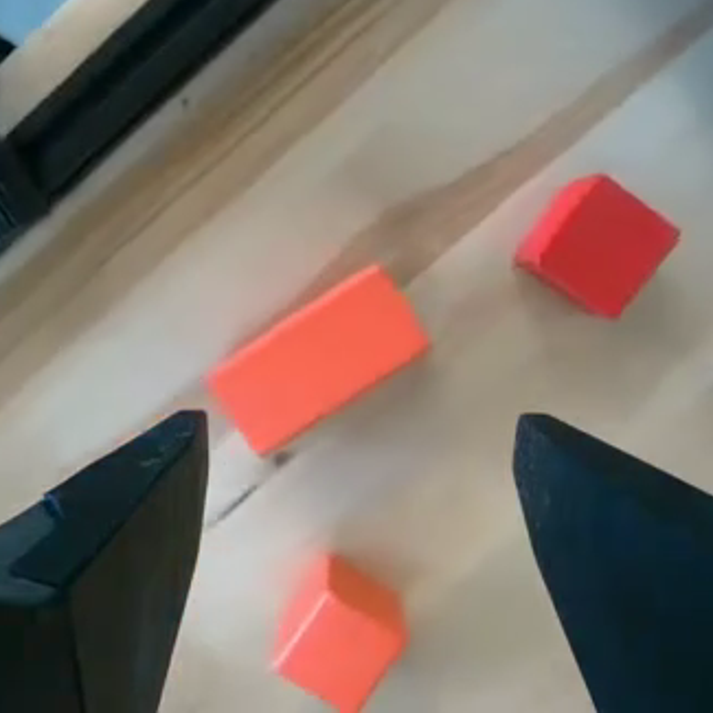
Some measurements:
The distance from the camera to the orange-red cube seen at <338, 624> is 21 centimetres.
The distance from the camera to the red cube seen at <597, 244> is 19 centimetres.
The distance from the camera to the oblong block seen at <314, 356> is 20 centimetres.
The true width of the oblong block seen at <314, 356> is 3 centimetres.
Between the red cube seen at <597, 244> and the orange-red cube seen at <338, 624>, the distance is 13 centimetres.
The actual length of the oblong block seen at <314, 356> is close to 6 centimetres.
